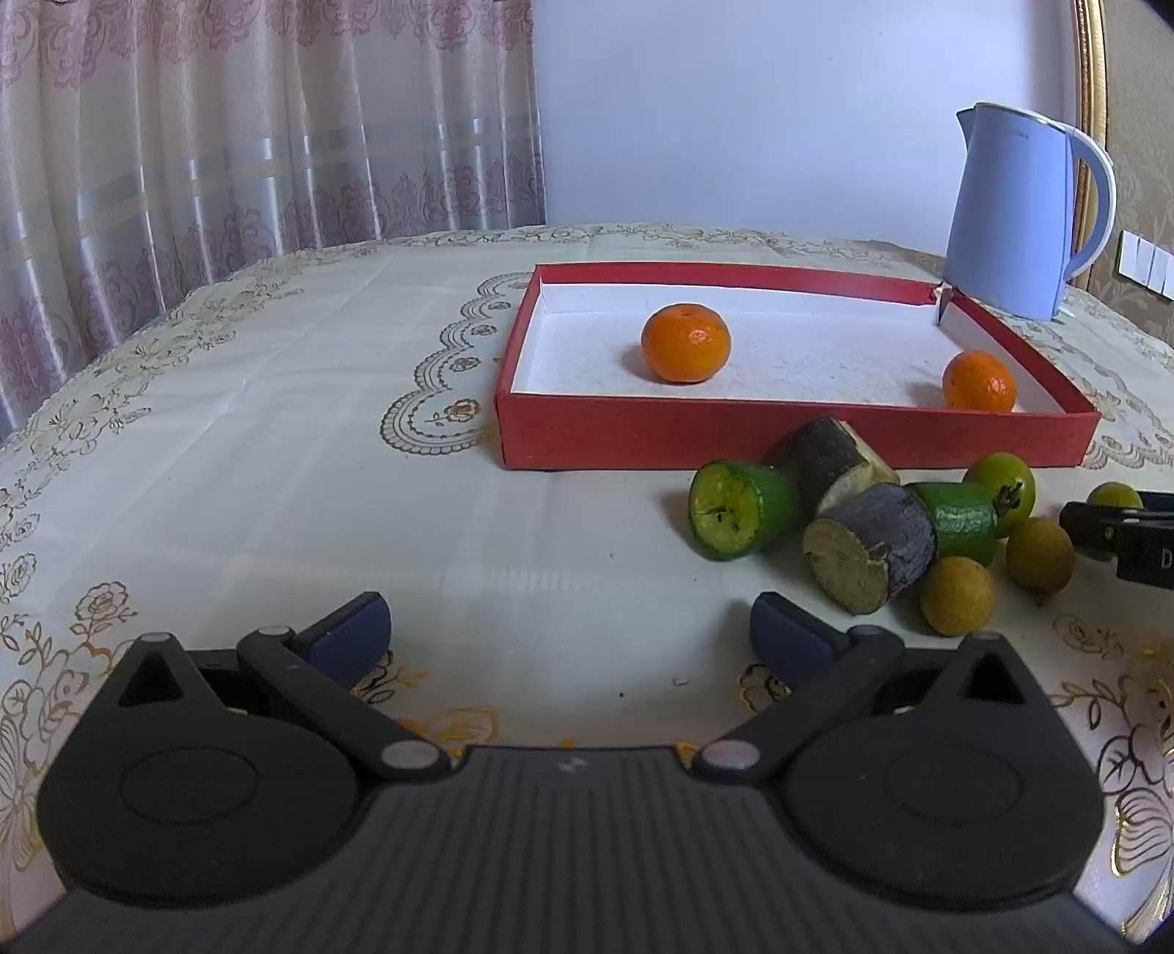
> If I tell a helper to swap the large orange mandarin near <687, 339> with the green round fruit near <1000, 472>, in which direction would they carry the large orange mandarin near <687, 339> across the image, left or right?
right
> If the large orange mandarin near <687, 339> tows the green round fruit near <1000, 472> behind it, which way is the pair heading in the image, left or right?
left
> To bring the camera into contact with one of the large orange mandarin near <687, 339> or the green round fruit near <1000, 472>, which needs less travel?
the green round fruit
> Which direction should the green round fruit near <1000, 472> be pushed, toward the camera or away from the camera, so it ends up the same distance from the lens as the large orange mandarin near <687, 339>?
away from the camera
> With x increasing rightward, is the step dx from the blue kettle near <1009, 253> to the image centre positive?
no
